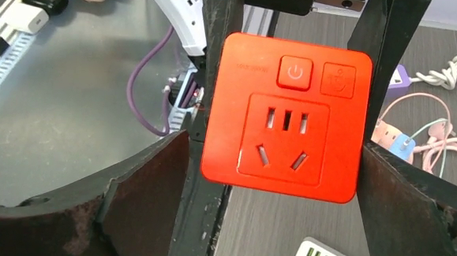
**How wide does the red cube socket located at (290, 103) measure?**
About 5.8cm

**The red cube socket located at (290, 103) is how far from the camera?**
About 12.9cm

